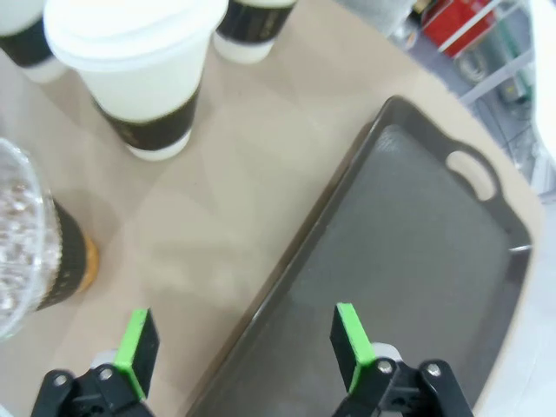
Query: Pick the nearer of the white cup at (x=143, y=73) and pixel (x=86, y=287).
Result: The white cup at (x=143, y=73), I think.
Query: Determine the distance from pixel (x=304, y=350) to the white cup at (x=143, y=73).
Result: 24.0 cm or so.
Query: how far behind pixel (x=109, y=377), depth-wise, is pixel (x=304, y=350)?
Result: Around 17.3 cm deeper.
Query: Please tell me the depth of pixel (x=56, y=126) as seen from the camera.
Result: Around 23.3 cm.
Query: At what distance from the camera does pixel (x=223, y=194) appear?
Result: I'd say 26.4 cm.
